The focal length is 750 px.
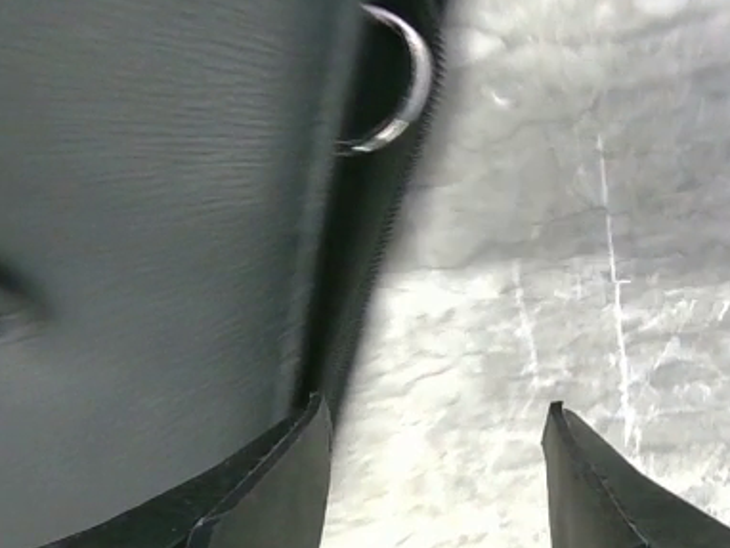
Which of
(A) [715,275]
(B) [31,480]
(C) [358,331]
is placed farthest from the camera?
(B) [31,480]

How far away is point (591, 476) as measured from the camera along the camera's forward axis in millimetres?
99

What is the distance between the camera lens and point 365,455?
0.217m

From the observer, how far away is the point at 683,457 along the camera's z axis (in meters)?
0.200

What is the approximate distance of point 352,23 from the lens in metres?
0.144

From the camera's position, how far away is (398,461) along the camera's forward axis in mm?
216

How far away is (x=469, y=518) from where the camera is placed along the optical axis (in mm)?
225

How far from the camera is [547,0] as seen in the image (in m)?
0.145

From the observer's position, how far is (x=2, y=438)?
0.702 feet

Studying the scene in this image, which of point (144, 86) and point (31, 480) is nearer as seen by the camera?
point (144, 86)

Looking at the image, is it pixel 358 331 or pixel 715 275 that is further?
pixel 358 331

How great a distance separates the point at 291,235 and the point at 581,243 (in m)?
0.066

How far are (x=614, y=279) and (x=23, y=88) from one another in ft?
0.429

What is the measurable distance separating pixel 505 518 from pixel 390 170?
11.8cm

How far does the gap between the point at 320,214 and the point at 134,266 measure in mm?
41

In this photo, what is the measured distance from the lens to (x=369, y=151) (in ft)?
0.549

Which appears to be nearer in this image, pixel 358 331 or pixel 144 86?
pixel 144 86

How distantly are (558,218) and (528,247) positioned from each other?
0.40 inches

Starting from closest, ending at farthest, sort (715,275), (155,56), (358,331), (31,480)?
(155,56) → (715,275) → (358,331) → (31,480)

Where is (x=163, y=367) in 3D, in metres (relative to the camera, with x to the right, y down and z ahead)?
(-0.047, 0.022, 0.182)

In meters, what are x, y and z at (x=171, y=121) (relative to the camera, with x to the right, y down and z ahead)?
(-0.036, -0.029, 0.150)

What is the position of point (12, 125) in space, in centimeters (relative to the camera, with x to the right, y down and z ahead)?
(-6.9, -2.9, 15.9)

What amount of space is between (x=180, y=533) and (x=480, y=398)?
0.125 meters
